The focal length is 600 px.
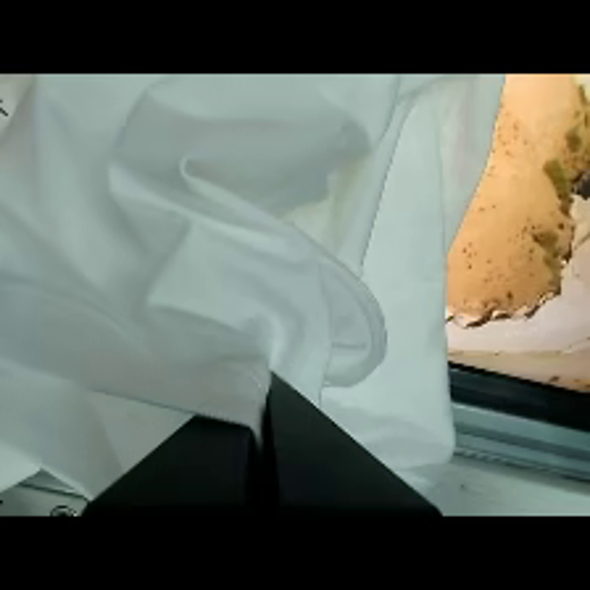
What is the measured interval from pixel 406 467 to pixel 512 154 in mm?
211

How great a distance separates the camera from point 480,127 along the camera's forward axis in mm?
338

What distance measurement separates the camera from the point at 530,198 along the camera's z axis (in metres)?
0.353

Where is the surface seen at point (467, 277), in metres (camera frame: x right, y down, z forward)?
(0.131, -0.031, 0.373)

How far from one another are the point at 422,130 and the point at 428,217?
4.9 centimetres

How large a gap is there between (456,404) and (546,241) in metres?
0.120

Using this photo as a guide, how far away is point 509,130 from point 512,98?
0.054 feet

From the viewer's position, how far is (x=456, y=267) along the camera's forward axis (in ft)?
1.219

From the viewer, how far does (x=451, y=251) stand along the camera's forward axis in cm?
36.7

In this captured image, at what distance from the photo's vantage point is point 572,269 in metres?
0.368

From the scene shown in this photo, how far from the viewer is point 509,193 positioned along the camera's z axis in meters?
0.353

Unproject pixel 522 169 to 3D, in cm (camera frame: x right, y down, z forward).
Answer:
(15.3, -9.1, 34.7)

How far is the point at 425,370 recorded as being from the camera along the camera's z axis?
1.270 feet

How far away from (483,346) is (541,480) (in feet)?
0.373

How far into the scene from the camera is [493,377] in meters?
0.401

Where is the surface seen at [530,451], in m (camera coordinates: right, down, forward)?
(0.190, 0.086, 0.418)

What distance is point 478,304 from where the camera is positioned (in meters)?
0.380

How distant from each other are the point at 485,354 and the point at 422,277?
74mm
